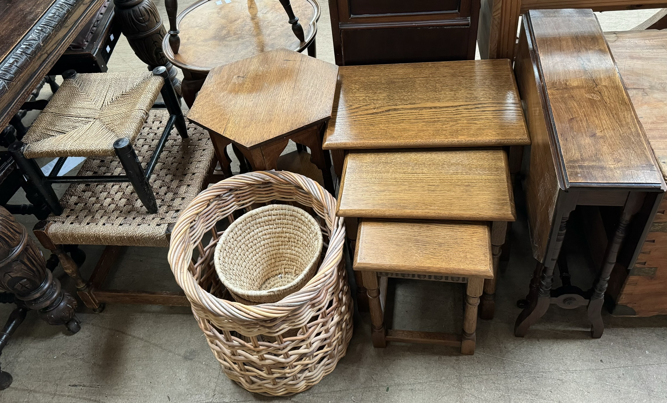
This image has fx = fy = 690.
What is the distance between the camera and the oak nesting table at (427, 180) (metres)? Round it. around 1.7 m
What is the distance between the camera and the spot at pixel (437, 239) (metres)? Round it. around 1.6 m
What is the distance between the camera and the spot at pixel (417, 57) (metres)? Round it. around 2.0 m
